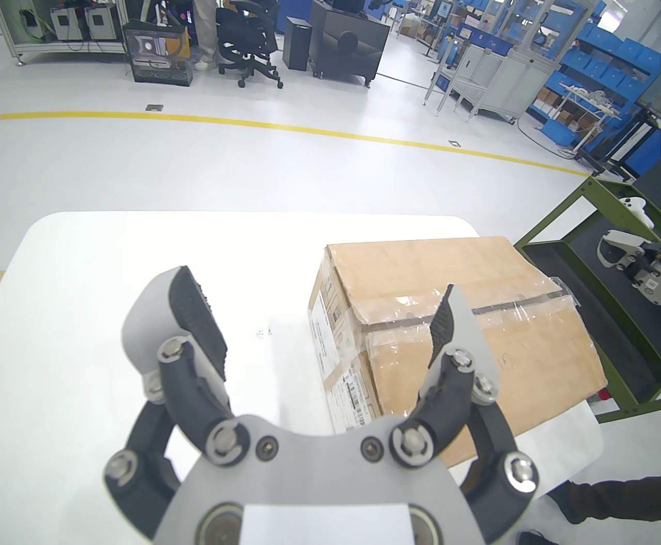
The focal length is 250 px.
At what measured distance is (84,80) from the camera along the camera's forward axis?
1.909 metres

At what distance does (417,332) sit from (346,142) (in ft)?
7.419

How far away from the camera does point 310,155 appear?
191.5 cm

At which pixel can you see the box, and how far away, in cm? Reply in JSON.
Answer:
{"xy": [534, 351], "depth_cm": 26.4}

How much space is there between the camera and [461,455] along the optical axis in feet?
0.645

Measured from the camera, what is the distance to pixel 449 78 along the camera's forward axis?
124.51 inches

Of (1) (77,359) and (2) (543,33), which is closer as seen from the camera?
(1) (77,359)

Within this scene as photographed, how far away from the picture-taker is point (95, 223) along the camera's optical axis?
0.440m

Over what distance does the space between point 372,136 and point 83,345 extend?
8.499 feet

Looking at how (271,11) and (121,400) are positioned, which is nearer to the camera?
(121,400)

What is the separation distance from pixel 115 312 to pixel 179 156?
1.613 metres

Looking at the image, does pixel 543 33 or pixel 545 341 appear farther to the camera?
pixel 543 33

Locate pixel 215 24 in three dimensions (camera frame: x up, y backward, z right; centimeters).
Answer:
(237.6, -215.3, -100.5)

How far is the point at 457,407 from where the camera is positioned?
0.070 metres

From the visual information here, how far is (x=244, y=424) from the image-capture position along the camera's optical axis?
0.062 metres

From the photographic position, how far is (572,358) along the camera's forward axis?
0.267 meters

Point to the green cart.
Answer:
(595, 268)

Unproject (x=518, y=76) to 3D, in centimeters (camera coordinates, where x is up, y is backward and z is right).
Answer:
(272.5, -307.7, 269.3)

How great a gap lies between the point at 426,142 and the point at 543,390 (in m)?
2.866
